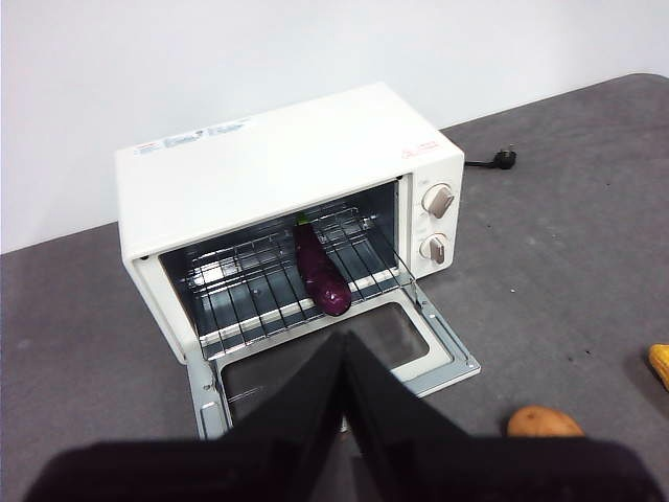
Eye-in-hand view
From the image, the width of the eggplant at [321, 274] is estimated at 4.0 centimetres.
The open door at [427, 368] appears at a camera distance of 50.5 centimetres.
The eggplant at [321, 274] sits 51.7 centimetres from the camera.
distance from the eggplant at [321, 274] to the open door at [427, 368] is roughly 15.1 centimetres
